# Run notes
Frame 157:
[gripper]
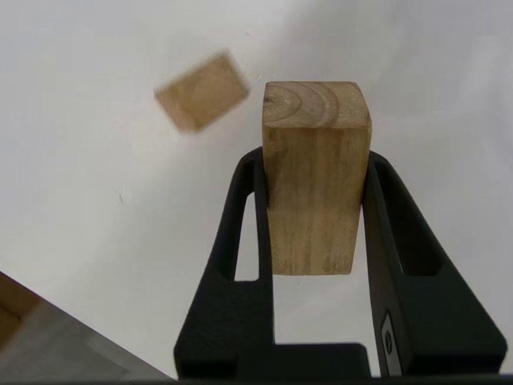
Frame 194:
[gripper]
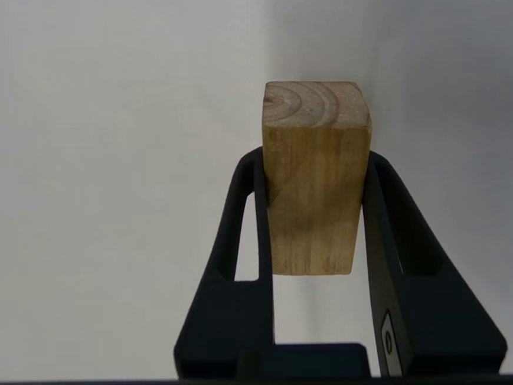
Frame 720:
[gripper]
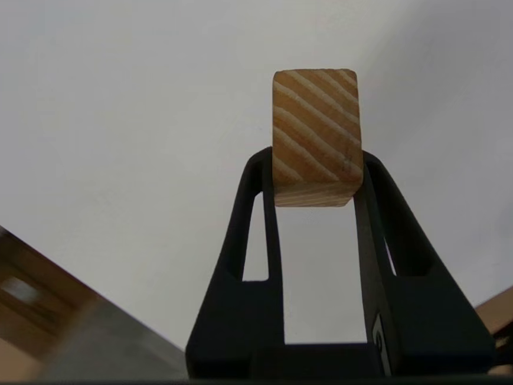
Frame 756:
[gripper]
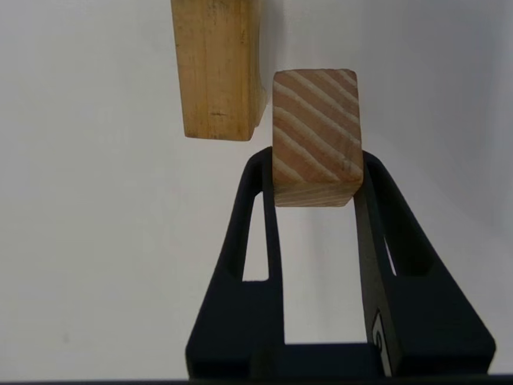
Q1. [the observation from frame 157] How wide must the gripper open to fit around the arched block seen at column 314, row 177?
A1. Approximately 28 millimeters.

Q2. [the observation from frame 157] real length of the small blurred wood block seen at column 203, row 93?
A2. That's around 47 millimeters.

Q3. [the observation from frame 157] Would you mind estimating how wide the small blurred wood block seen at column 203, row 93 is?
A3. About 30 millimeters.

